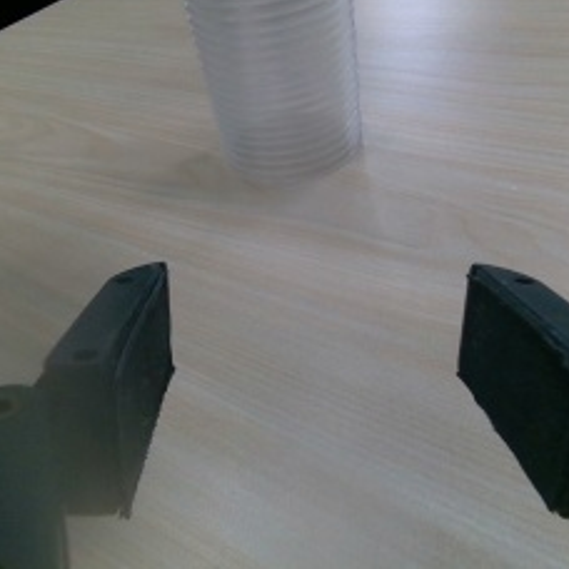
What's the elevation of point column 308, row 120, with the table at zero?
2.8 centimeters
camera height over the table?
14.3 centimeters
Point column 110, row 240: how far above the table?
0.0 centimeters
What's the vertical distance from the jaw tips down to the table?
6.1 centimeters
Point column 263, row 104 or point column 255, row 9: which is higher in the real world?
Point column 255, row 9
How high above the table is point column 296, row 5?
7.6 centimeters
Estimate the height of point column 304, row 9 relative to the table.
7.3 centimeters
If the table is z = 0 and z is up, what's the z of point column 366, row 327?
0.0 centimeters
